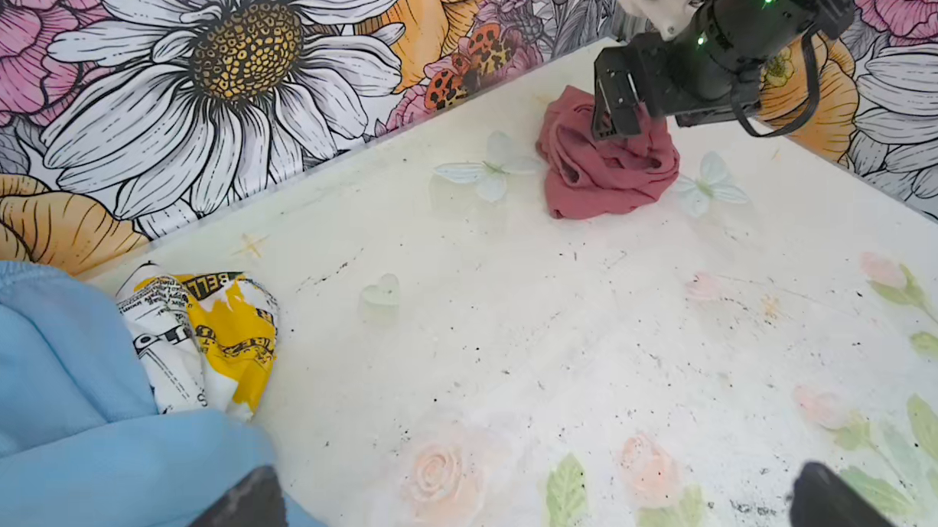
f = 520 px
Q1. Checking: how far is the light blue cloth at pixel x=11, y=474 from my camera right now?
A1. 236 mm.

Q2. By how much, and which way, is the light blue cloth at pixel x=11, y=474 off to the side of the gripper?
A2. 241 mm to the left.

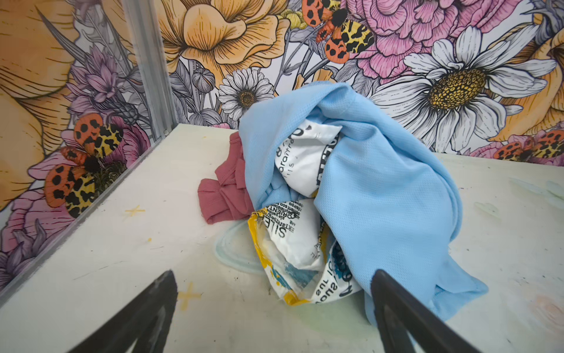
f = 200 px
Q3. Checking: how far is the light blue cloth at pixel x=388, y=204 from my camera right now?
A3. 172 mm.

Q4. By how much, and which way, is the light blue cloth at pixel x=388, y=204 off to the side of the gripper?
A4. 100 mm to the right.

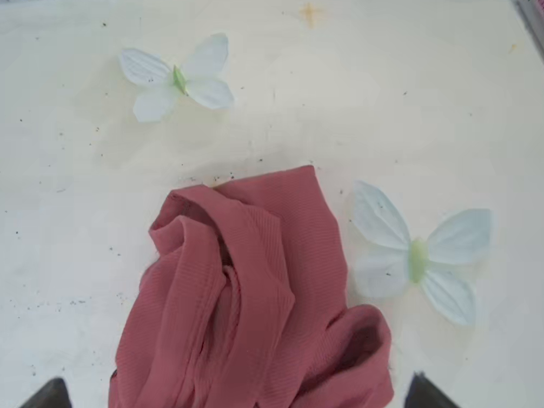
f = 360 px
Q5. Checking: how far is the cloth at pixel x=252, y=368 from my camera right now?
A5. 164 mm.

Q6. By how much, and which way, is the cloth at pixel x=252, y=368 off to the side of the gripper?
A6. 9 mm to the right.

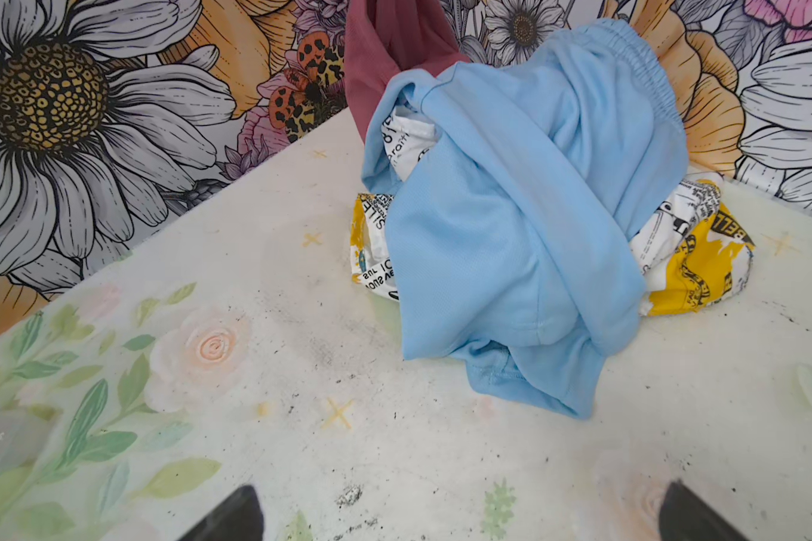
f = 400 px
Q7. Checking: how far is the light blue cloth at pixel x=556, y=161 from my camera right now?
A7. 283 mm.

Q8. By how much, and which way, is the light blue cloth at pixel x=556, y=161 off to the side of the gripper?
A8. 72 mm to the right.

